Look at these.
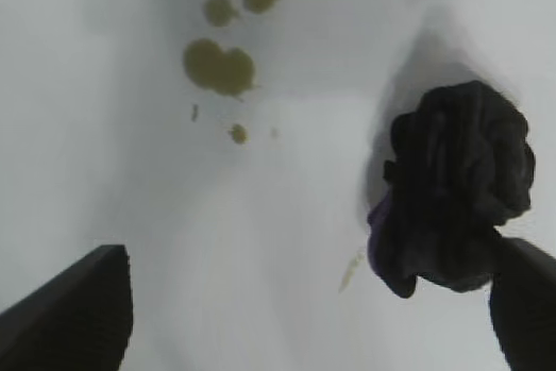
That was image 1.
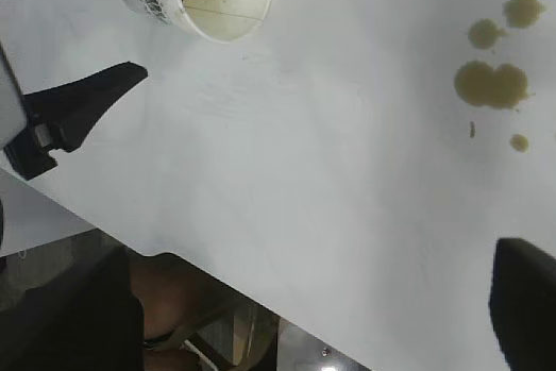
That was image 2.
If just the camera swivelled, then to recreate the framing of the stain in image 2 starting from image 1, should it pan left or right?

left

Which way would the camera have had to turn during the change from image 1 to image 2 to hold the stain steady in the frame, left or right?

right

